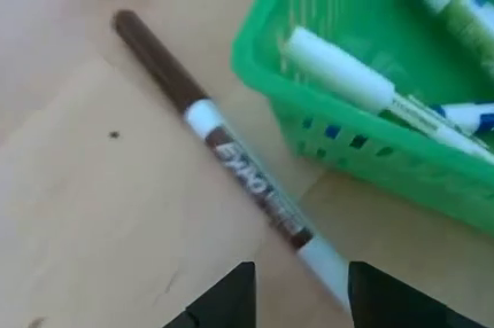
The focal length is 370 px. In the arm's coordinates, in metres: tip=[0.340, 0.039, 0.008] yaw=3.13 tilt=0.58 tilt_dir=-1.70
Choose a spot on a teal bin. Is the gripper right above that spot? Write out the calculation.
Teal bin: pixel (437, 61)
Going straight down, the gripper lands at: (290, 277)
Gap right in the image ≈ 0.057 m
Gap up in the image ≈ 0.082 m
Image right, in the arm's axes = (cos(yaw), sin(yaw)) = (cos(3.13), sin(3.13)) = (-1.000, 0.012)
Image up, in the arm's axes = (-sin(yaw), cos(yaw)) = (-0.012, -1.000)
Move = gap right × image right + gap up × image up = 0.057 × (-1.000, 0.012) + 0.082 × (-0.012, -1.000) = (-0.058, -0.081) m
Goal = tip + move = (0.340, 0.039) + (-0.058, -0.081) = (0.282, -0.042) m
Length of the move = √((-0.058)² + (-0.081)²) = 0.100 m
Lined up (within 0.02 m)? 0.100 ≥ 0.02, so no
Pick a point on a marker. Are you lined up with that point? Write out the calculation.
Marker: pixel (188, 98)
Going straight down, the gripper lands at: (290, 277)
Gap right in the image ≈ -0.036 m
Gap up in the image ≈ 0.063 m
Image right, in the arm's axes = (cos(yaw), sin(yaw)) = (cos(3.13), sin(3.13)) = (-1.000, 0.012)
Image up, in the arm's axes = (-sin(yaw), cos(yaw)) = (-0.012, -1.000)
Move = gap right × image right + gap up × image up = -0.036 × (-1.000, 0.012) + 0.063 × (-0.012, -1.000) = (0.035, -0.063) m
Goal = tip + move = (0.340, 0.039) + (0.035, -0.063) = (0.375, -0.024) m
Length of the move = √(0.035² + (-0.063)²) = 0.072 m
Lined up (within 0.02 m)? 0.072 ≥ 0.02, so no
